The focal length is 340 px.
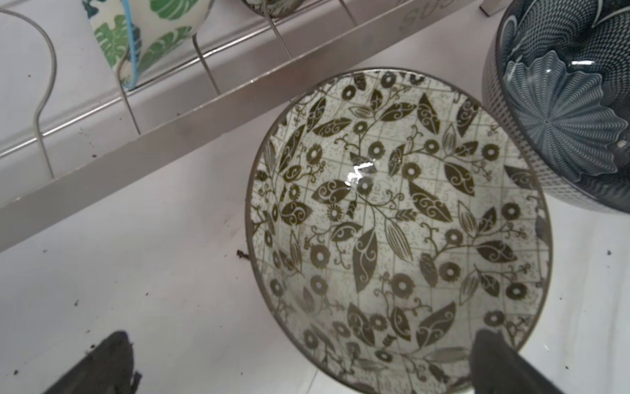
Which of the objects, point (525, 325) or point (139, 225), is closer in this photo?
point (525, 325)

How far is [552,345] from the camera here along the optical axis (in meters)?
0.187

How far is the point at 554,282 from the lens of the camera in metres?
0.194

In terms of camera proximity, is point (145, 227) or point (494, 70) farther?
point (145, 227)

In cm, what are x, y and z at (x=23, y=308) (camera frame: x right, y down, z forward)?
(-13.9, 4.9, 16.6)

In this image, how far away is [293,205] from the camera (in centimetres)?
16.8

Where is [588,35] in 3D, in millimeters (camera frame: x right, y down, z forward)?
(150, -83, 187)

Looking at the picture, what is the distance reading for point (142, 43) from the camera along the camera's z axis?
0.360 ft

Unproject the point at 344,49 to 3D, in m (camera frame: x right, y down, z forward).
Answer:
(0.013, -0.060, 0.145)

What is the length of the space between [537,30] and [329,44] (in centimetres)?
12.8

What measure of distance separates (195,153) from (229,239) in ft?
0.162

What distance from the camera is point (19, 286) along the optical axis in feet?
0.551

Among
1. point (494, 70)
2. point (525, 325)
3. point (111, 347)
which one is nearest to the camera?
point (111, 347)

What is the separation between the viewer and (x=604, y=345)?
0.623 feet

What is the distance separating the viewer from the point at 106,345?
0.291ft

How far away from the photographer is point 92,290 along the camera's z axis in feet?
0.559

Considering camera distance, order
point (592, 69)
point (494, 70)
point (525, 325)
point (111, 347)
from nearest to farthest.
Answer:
1. point (111, 347)
2. point (525, 325)
3. point (494, 70)
4. point (592, 69)

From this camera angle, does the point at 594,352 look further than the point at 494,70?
Yes

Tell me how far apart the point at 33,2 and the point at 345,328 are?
0.255 m

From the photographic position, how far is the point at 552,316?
0.190 metres

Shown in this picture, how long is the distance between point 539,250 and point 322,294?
8.9 cm

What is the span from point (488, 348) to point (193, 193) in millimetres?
147

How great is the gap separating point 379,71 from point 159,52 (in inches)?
3.53
